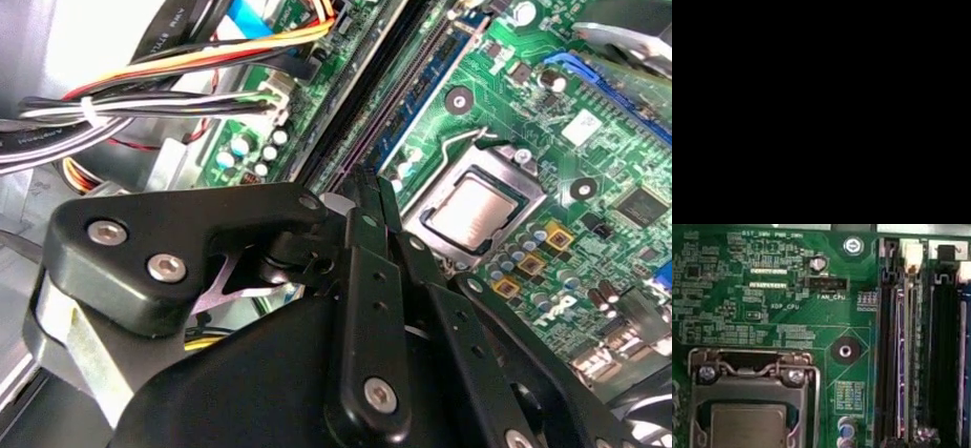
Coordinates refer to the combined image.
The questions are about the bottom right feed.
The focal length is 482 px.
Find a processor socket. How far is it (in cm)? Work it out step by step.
Pixel: (748, 440)
Opposite edges: (707, 445), (786, 445)
Size in the image = 786 - 707 = 79 px
Physical size ≈ 3.1 cm
Distance = focal length · physical size / size in the image = 482 · 3.1 / 79 = 18.9 cm
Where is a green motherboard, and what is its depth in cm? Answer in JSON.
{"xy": [770, 287], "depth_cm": 19.9}
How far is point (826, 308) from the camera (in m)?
0.200
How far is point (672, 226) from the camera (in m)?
0.198
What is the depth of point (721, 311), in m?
0.198
